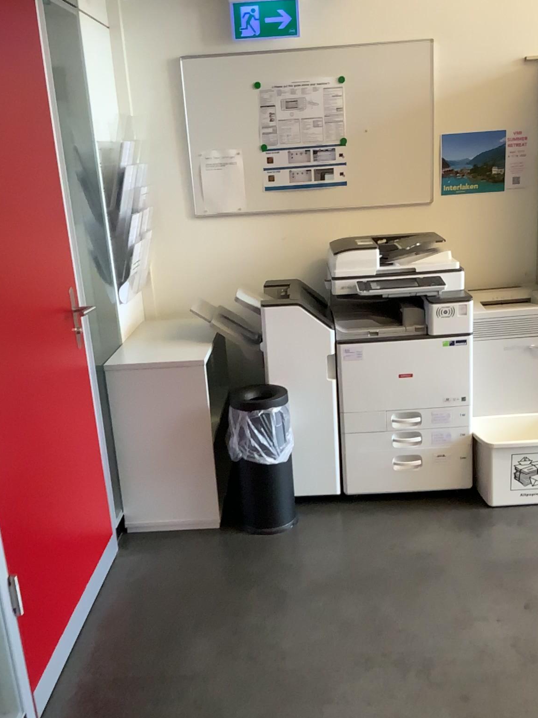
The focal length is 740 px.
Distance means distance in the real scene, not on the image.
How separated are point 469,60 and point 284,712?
9.60ft

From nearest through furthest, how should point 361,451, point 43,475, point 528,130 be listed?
point 43,475, point 361,451, point 528,130

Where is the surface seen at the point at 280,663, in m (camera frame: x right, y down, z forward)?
(0.04, 0.97, 2.35)

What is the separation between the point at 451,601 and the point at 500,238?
191 cm

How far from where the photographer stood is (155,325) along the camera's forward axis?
373cm

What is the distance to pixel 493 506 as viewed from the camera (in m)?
3.22

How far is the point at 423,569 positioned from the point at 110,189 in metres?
2.20

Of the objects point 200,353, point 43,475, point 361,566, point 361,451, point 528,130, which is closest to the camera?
point 43,475

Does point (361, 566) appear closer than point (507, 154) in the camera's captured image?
Yes

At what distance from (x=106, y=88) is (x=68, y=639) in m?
2.42

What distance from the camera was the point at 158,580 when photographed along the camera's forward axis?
9.43 feet

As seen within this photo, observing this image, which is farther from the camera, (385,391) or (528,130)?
(528,130)

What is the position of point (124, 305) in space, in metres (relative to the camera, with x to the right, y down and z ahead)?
(-0.74, -0.28, 3.79)

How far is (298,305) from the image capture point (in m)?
3.25

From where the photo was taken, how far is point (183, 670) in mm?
2354

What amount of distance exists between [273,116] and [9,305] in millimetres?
1908

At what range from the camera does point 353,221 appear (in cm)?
371

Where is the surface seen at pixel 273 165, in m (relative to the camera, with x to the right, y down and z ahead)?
(0.02, -0.95, 3.65)

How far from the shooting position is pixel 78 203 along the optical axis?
2.96 meters

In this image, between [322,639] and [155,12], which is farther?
[155,12]

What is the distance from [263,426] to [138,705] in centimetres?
119

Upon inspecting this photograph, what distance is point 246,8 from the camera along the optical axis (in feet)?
11.3

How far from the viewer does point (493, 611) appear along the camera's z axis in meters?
2.52
